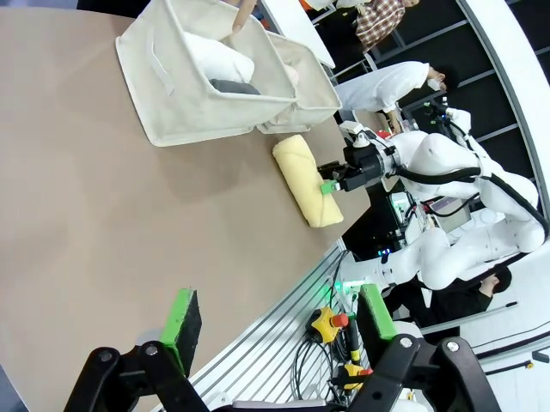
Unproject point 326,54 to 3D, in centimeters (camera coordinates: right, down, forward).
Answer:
(29.1, -86.5, 155.2)

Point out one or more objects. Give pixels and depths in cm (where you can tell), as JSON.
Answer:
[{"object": "dark grey towel", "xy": [234, 86]}, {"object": "red stop button", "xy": [335, 322], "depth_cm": 81.5}, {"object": "yellow towel", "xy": [307, 180], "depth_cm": 68.7}]

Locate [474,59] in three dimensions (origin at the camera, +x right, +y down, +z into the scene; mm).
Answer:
(2437, -1843, 2899)

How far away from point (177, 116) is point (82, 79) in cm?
15.9

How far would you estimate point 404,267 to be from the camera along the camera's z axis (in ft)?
3.129

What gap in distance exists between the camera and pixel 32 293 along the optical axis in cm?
24.0

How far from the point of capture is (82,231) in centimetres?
31.0

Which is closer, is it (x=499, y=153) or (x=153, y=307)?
(x=153, y=307)

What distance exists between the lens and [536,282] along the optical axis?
2433mm

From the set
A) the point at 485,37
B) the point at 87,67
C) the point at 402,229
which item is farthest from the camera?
the point at 485,37

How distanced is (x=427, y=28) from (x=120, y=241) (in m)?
4.144

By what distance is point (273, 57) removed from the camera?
589 mm

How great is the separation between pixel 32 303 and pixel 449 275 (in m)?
0.955

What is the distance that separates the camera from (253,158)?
63.3 cm

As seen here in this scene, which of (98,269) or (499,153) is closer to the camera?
(98,269)

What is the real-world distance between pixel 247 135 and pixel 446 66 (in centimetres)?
366.1

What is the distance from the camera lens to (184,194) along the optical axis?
1.503 ft

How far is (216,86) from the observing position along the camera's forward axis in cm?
46.8
